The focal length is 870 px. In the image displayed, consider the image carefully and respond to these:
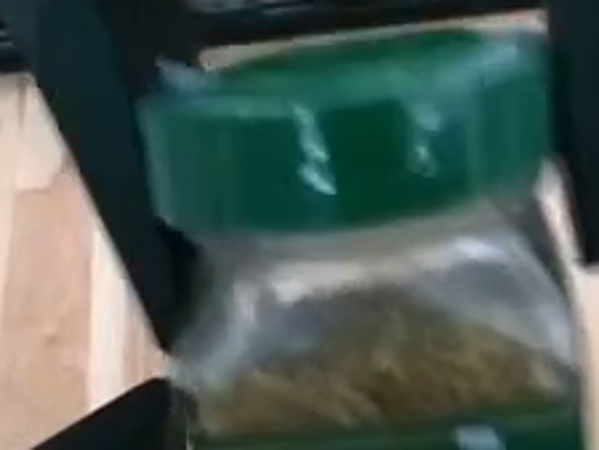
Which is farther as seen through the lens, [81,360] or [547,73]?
[81,360]

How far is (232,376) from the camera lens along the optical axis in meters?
0.09

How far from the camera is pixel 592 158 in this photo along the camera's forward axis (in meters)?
0.09

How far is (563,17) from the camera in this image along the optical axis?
0.09m

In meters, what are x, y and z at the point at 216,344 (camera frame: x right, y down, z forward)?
(-0.008, 0.012, 0.089)

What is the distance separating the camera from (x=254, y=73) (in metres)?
0.09

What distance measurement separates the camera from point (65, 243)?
0.46 metres

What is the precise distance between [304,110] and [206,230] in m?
0.02

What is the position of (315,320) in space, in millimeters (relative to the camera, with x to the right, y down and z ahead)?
(2, 10, 85)

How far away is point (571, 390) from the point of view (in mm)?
84

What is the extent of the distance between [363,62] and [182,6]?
5.6 centimetres

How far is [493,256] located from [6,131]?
49.4 cm

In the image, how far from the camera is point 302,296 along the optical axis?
0.09 meters

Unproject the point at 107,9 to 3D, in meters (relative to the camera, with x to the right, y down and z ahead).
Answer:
(-0.022, -0.024, 0.101)

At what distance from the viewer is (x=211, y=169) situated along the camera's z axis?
8.1 centimetres

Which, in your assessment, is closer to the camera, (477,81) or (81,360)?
(477,81)

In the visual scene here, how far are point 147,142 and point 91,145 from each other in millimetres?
12

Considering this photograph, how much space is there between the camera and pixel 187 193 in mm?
84

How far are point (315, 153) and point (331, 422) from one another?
0.03 metres

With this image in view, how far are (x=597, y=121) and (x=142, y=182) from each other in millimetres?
50
